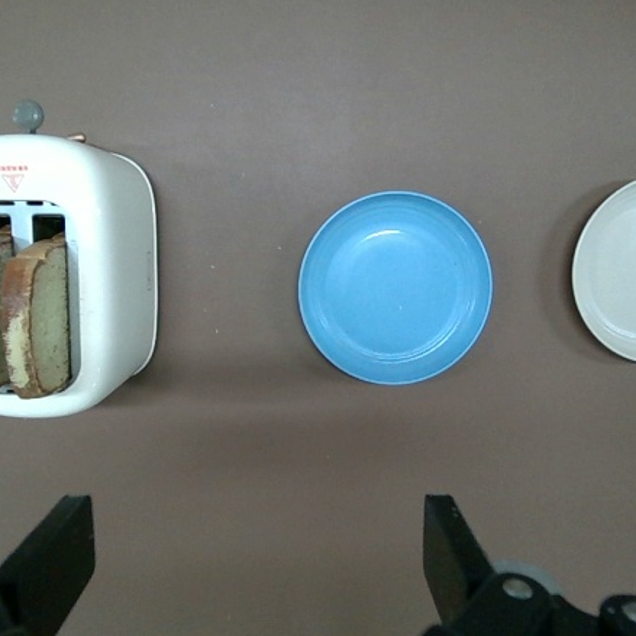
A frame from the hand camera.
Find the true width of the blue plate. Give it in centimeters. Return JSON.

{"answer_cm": 20.0}

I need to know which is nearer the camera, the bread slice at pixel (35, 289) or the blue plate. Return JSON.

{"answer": "bread slice"}

